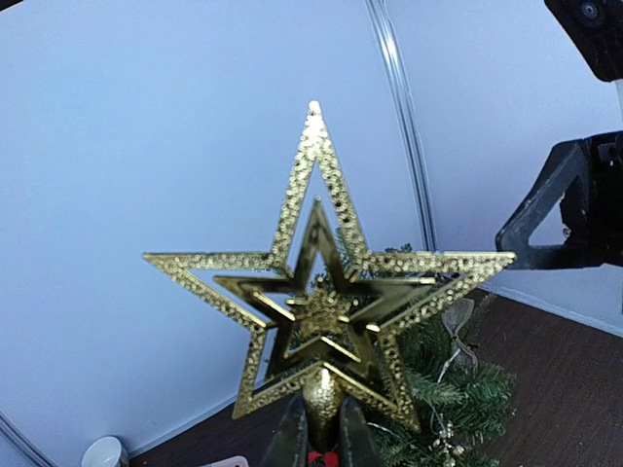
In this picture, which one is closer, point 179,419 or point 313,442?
point 313,442

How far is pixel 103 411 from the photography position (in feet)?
1.76

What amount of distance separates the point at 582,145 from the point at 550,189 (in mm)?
43

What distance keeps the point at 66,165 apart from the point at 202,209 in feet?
0.90

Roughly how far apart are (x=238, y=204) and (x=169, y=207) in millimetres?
137

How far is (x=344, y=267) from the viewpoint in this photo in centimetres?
7.8

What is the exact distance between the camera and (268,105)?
0.62 meters

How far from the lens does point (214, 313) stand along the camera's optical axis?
0.65m

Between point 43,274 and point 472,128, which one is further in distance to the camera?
point 472,128

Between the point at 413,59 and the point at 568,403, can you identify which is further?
the point at 413,59

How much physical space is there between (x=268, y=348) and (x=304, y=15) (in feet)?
2.45

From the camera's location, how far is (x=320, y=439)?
0.271ft

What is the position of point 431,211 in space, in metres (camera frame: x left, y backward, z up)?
(-0.320, -0.897, 0.091)

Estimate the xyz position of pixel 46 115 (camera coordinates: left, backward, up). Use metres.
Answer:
(0.470, -0.398, 0.220)

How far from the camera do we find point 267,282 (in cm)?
7.7

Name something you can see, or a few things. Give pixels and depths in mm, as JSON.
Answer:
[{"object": "star", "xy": [326, 282], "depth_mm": 80}]

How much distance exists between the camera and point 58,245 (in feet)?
1.50

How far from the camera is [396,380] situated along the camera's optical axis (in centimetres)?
8.2
